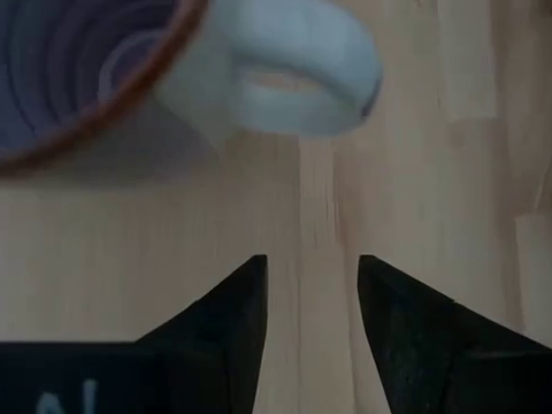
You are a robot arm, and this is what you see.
Okay, how far behind the surface at (227,288) does the surface at (490,166) sit? Use cm.
=> 20.7 centimeters
How far is the surface at (64,186) from where the picture was taken? Use cm.
=> 15.1 centimeters
How far are the surface at (490,166) and the surface at (227,288) from each other? Use cm.
=> 27.9 centimeters
